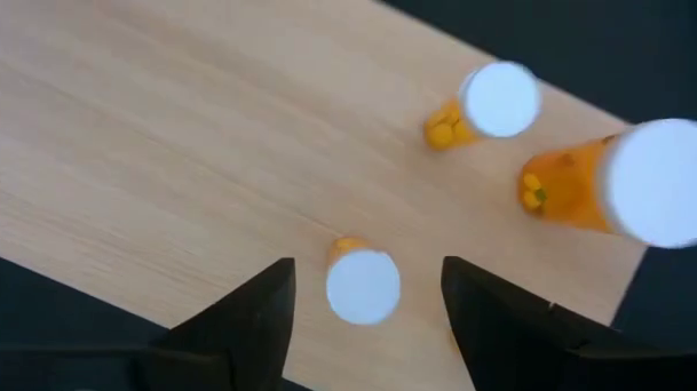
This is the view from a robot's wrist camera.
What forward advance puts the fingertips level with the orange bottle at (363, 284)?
0.6 in.
